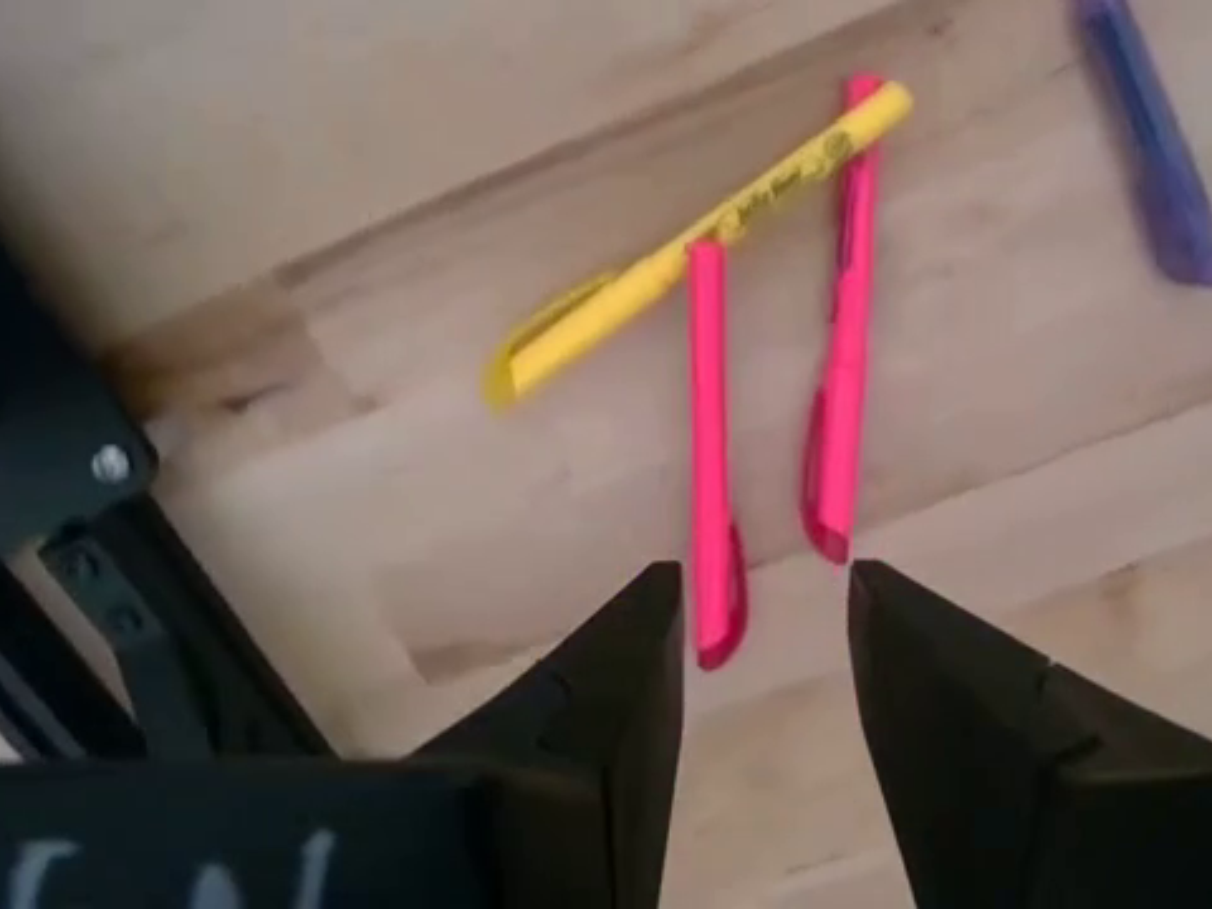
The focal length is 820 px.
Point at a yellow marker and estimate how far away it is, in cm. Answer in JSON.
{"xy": [587, 314], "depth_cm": 22.1}
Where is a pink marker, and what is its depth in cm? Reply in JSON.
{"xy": [718, 541], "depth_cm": 24.3}
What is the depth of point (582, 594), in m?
0.265
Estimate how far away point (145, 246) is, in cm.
22.0
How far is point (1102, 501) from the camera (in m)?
0.260
